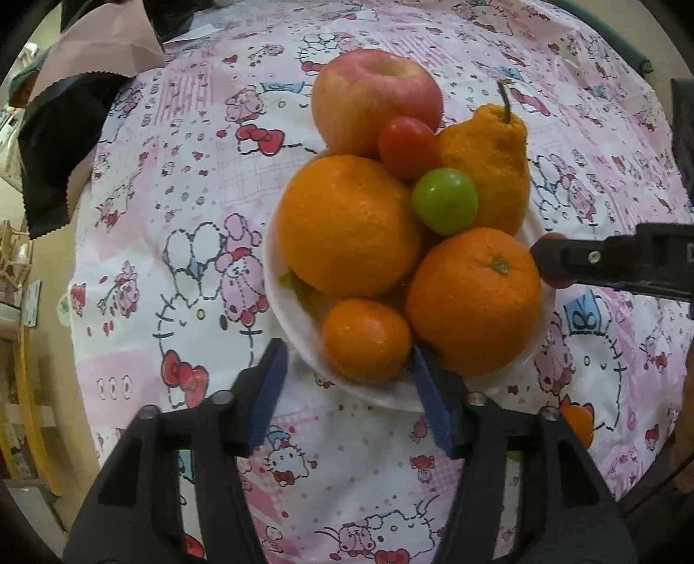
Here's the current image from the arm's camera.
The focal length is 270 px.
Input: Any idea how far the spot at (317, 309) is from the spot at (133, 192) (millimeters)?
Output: 221
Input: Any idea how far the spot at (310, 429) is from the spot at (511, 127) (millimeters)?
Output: 199
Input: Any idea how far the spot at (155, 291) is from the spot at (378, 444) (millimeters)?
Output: 187
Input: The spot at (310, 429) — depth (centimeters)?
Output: 13.6
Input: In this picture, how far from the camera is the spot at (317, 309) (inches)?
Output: 6.1
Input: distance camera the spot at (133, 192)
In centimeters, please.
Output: 18.9
